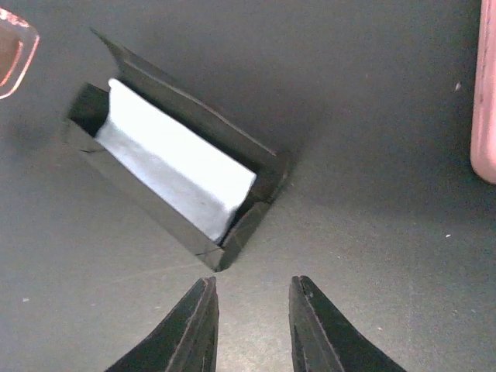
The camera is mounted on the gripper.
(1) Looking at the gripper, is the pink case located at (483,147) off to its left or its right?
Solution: right
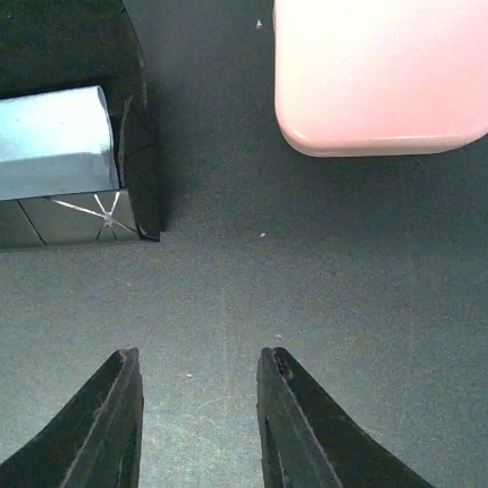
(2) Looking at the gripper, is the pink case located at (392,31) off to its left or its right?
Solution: right
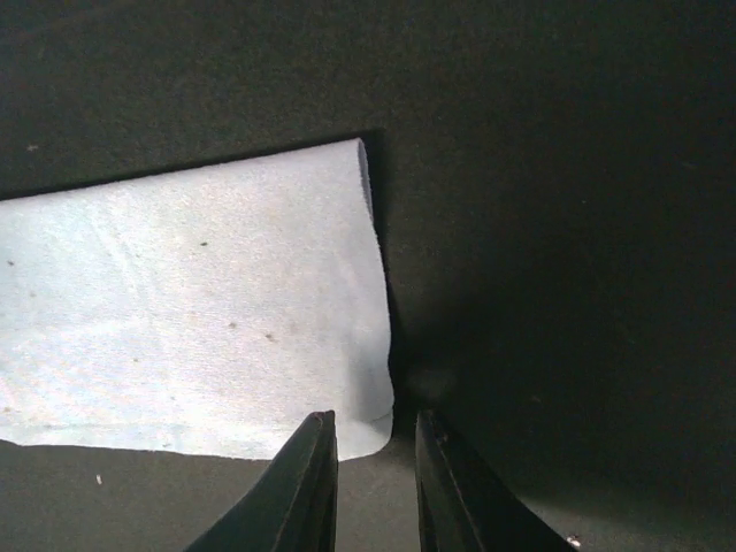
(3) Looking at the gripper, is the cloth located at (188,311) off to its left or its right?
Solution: left
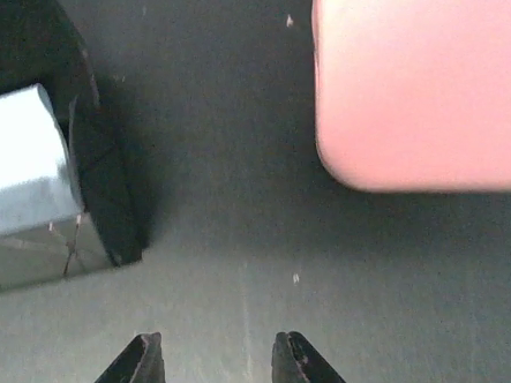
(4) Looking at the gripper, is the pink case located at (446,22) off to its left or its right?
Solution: right
